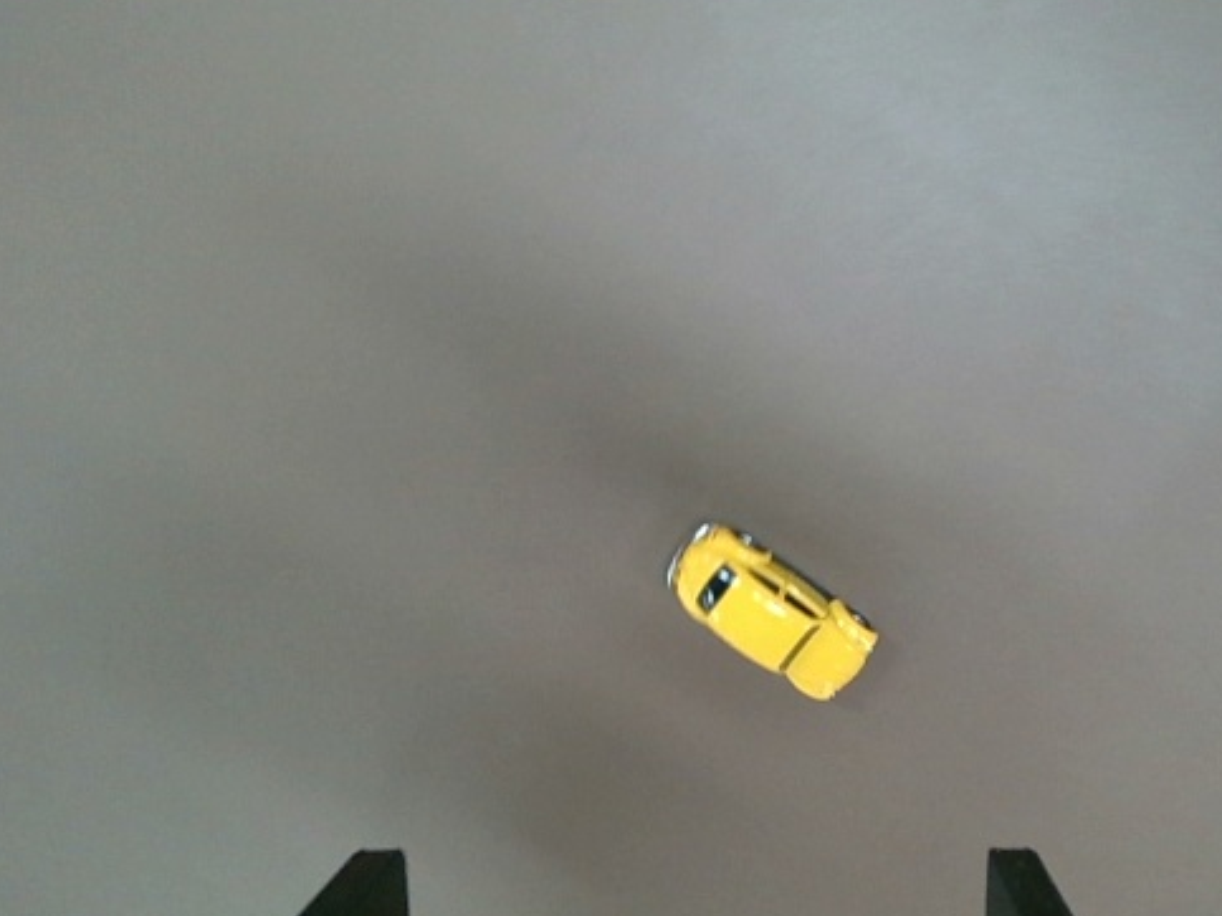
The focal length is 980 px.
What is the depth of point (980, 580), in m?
0.497
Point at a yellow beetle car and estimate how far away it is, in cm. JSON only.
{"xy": [734, 588], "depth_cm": 47.1}
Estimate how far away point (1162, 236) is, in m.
0.448
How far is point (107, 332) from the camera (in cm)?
48.8
